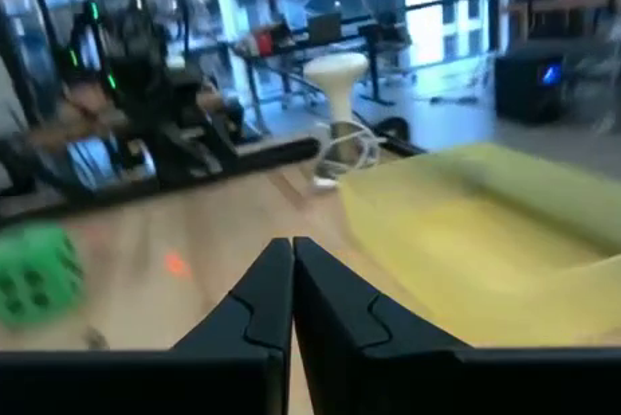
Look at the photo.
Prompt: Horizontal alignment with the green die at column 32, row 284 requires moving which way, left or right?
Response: To reach the green die at column 32, row 284, the hand has to go left.

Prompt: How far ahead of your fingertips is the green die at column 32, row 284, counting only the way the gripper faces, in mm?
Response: The approach-axis offset between the TCP and the green die at column 32, row 284 is 274mm.

